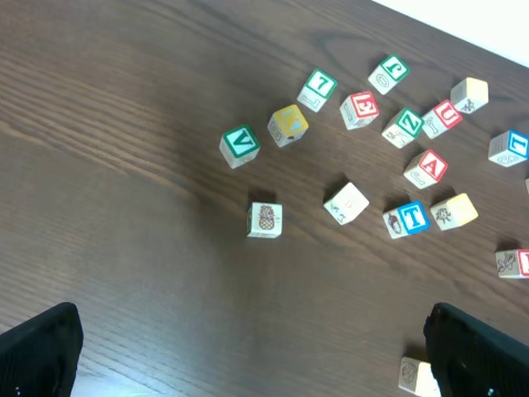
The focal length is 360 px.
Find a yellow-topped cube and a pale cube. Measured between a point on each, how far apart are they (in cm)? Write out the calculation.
Yellow-topped cube: pixel (288, 126), depth ≈ 38.2 cm
Pale cube: pixel (347, 204), depth ≈ 37.1 cm
Difference across the image ≈ 10.3 cm
Depth difference = 38.2 - 37.1 = 1.1 cm
Straight-line distance = √(difference across the image² + depth difference²) = √(10.3² + 1.1²) = 10.4 cm
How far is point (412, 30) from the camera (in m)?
0.491
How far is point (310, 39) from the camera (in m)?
0.455
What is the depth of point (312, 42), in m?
0.454
